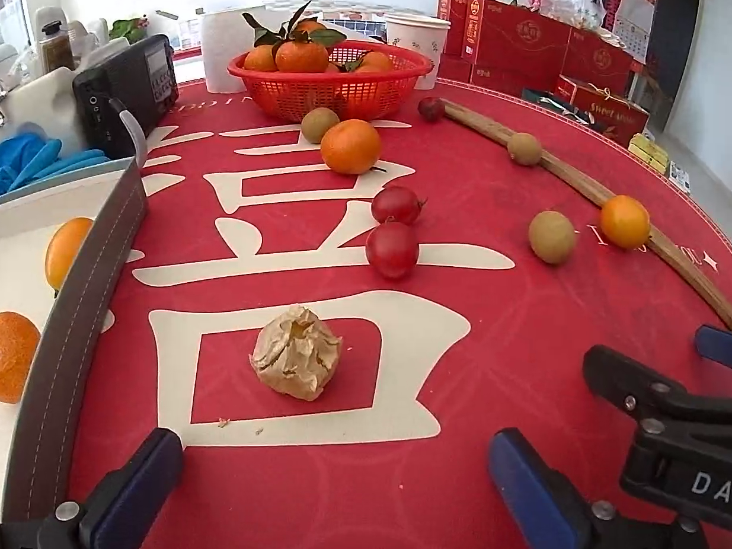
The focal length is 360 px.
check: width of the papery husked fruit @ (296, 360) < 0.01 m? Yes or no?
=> no
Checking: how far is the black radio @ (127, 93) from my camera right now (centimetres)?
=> approximately 20.9 cm
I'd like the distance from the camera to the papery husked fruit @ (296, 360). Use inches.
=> approximately 4.1 in
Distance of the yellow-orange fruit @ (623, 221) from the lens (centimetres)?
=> approximately 15.9 cm
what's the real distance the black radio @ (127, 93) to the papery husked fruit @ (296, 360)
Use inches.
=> approximately 10.6 in
